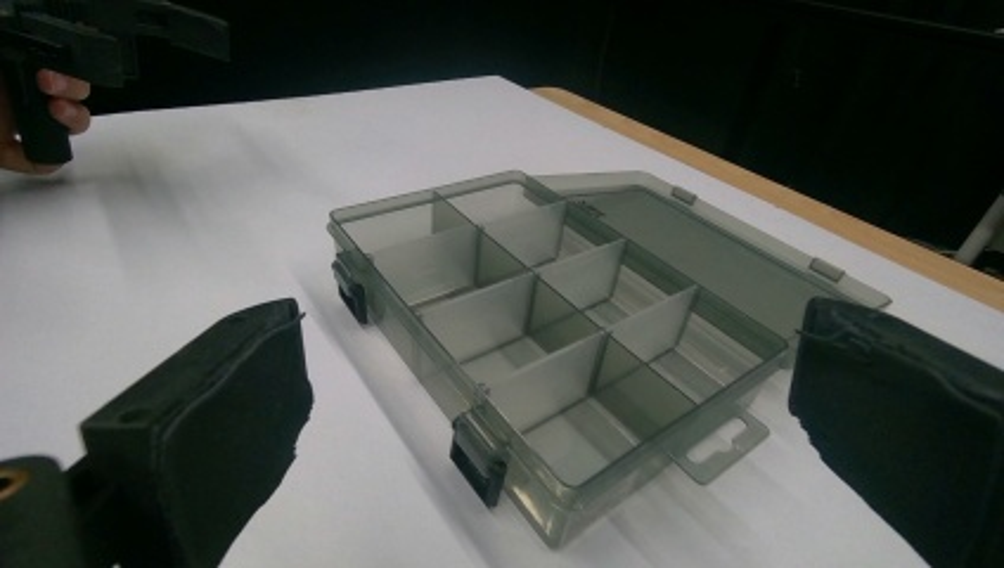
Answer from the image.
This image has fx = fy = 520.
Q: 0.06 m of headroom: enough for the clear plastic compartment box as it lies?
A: yes
